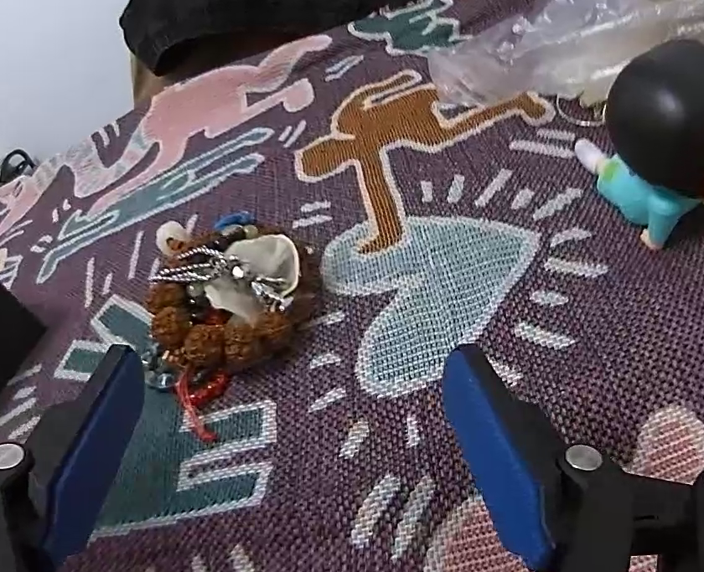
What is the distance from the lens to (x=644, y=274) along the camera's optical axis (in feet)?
0.663

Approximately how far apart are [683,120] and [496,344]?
0.117 meters

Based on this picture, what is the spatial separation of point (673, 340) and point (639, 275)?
0.037 metres

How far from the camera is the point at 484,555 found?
156mm

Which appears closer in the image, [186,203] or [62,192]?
[186,203]

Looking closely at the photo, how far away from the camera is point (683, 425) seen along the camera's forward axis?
155 millimetres

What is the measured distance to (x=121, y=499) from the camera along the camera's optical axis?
216mm

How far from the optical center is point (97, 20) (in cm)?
144.5

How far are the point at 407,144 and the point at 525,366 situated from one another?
0.183 m

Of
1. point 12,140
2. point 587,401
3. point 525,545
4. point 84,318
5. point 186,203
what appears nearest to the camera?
point 525,545

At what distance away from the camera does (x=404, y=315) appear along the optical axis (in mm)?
240

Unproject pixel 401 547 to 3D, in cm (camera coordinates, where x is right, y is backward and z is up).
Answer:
(2.0, -16.7, -9.3)

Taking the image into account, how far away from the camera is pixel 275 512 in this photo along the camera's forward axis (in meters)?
0.190

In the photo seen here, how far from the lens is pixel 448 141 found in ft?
1.030

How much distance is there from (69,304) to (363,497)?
0.904ft

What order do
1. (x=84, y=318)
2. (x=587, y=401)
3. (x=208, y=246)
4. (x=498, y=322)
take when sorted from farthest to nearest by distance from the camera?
1. (x=84, y=318)
2. (x=208, y=246)
3. (x=498, y=322)
4. (x=587, y=401)

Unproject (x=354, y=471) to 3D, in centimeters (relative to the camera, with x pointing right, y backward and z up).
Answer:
(0.2, -19.3, -7.2)

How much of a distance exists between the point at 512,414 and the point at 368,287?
167mm

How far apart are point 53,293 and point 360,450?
294 millimetres

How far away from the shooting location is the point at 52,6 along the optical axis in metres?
1.363

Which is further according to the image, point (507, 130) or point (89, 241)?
point (89, 241)

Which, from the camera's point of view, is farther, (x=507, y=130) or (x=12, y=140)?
(x=12, y=140)

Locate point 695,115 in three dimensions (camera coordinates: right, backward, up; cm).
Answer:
(12.7, -15.0, 5.6)
